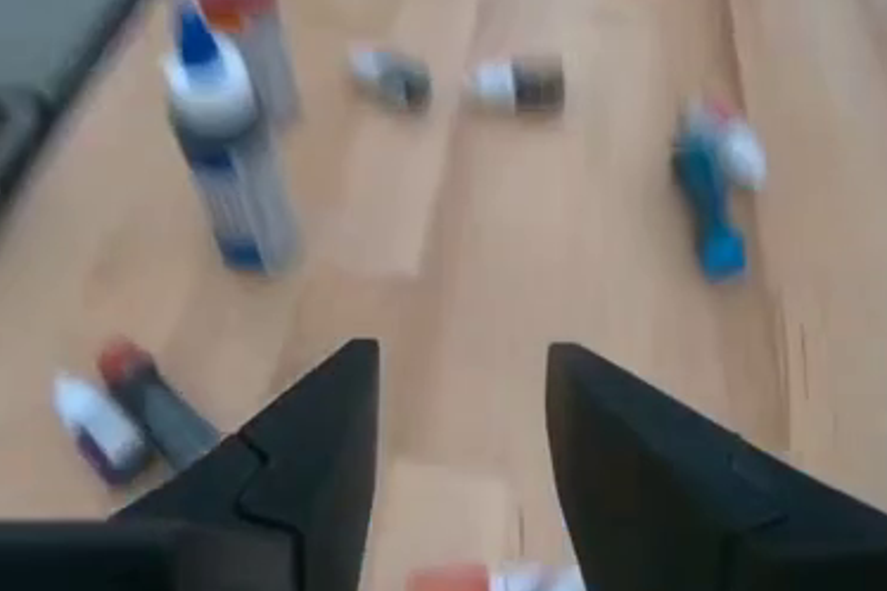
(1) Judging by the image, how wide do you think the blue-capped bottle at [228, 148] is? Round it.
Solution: 3 centimeters.
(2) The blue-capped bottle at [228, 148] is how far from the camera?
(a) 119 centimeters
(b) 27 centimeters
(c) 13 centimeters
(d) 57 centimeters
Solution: b
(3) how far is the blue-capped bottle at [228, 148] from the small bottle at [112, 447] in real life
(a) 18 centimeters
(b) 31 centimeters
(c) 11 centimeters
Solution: c
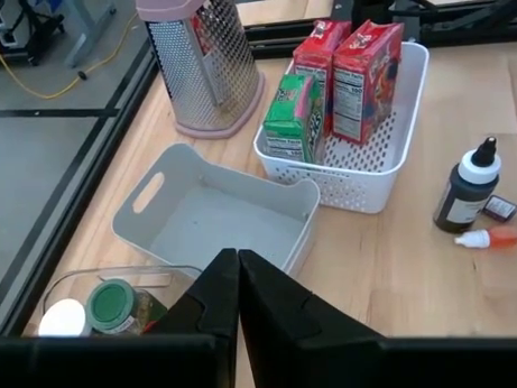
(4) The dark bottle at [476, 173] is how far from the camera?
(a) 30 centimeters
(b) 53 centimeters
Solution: a
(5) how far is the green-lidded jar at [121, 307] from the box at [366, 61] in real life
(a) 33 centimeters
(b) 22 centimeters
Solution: a
